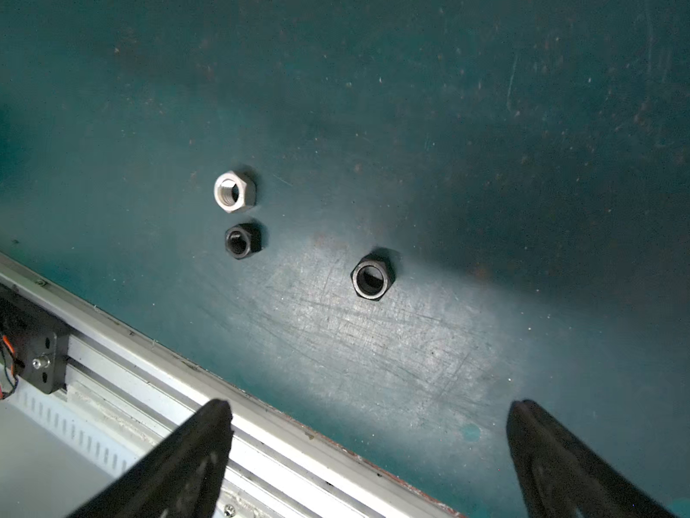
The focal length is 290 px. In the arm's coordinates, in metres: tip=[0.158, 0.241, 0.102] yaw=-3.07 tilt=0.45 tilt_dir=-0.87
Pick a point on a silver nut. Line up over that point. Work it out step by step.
Silver nut: pixel (233, 186)
Where the gripper would land: (406, 323)
Error right in the picture ≈ -0.120 m
Error up in the picture ≈ 0.082 m
Picture right, in the arm's axes = (cos(yaw), sin(yaw)) = (cos(-3.07), sin(-3.07)) = (-0.997, -0.072)
Picture up, in the arm's axes = (-sin(yaw), cos(yaw)) = (0.072, -0.997)
Move = error right * picture right + error up * picture up = -0.120 * (-0.997, -0.072) + 0.082 * (0.072, -0.997) = (0.126, -0.073) m
Target = tip + move = (0.158, 0.241) + (0.126, -0.073) = (0.284, 0.168) m
Length of the move = sqrt(0.126^2 + (-0.073)^2) = 0.146 m
Lined up before moving (within 0.02 m)? 0.146 >= 0.02, so no
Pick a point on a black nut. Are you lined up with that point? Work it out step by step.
Black nut: pixel (244, 234)
Where the gripper would land: (406, 323)
Error right in the picture ≈ -0.108 m
Error up in the picture ≈ 0.051 m
Picture right, in the arm's axes = (cos(yaw), sin(yaw)) = (cos(-3.07), sin(-3.07)) = (-0.997, -0.072)
Picture up, in the arm's axes = (-sin(yaw), cos(yaw)) = (0.072, -0.997)
Move = error right * picture right + error up * picture up = -0.108 * (-0.997, -0.072) + 0.051 * (0.072, -0.997) = (0.111, -0.043) m
Target = tip + move = (0.158, 0.241) + (0.111, -0.043) = (0.269, 0.198) m
Length of the move = sqrt(0.111^2 + (-0.043)^2) = 0.119 m
Lined up (within 0.02 m)? 0.119 >= 0.02, so no
